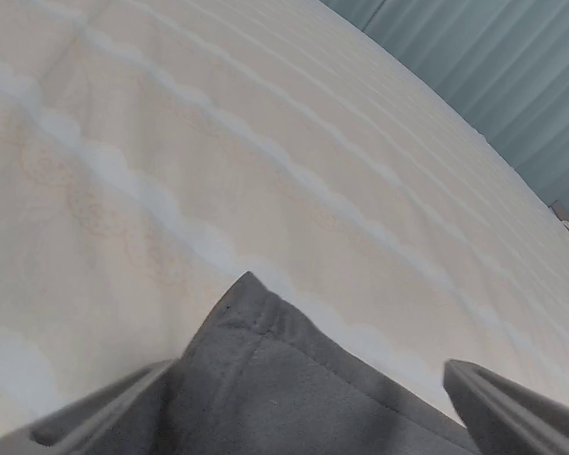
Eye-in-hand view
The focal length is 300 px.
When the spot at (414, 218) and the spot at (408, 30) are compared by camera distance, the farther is the spot at (408, 30).
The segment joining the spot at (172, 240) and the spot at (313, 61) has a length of 31.3 centimeters.
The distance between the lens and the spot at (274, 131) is 18.7 centimeters.
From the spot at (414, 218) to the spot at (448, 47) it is 124.3 centimeters.
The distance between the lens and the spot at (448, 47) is 102.1 centimeters.
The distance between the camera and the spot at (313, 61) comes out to 33.2 centimeters.
